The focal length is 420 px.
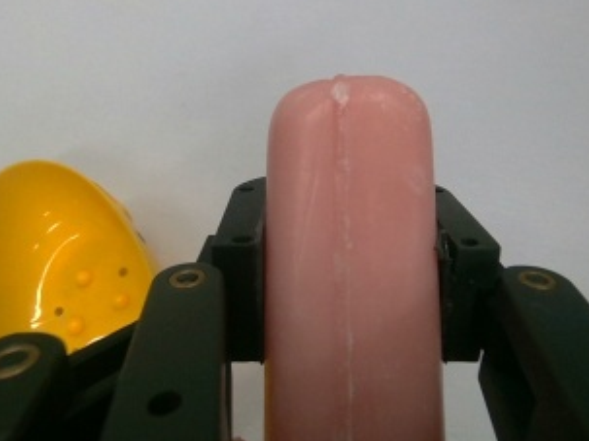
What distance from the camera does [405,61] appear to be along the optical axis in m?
0.253

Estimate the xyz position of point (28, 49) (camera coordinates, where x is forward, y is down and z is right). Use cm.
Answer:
(26.7, -10.6, -16.5)

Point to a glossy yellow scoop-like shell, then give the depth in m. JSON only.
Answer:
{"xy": [45, 253], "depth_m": 0.191}

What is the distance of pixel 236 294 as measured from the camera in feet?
0.262

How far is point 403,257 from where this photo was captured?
0.074 m

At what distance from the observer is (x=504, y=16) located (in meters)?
0.260

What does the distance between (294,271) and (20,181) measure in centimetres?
15.7

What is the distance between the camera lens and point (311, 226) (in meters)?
0.075

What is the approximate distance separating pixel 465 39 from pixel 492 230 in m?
0.124

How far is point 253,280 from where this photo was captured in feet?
0.258

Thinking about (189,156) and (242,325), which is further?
(189,156)

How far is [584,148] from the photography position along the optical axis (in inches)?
8.97

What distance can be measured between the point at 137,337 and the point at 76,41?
0.879 feet

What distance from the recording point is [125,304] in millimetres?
188

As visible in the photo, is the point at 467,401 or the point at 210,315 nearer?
the point at 210,315

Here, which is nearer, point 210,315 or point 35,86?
point 210,315

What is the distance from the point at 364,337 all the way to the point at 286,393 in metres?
0.017

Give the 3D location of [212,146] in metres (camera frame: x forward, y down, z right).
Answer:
(0.240, -0.041, -0.046)
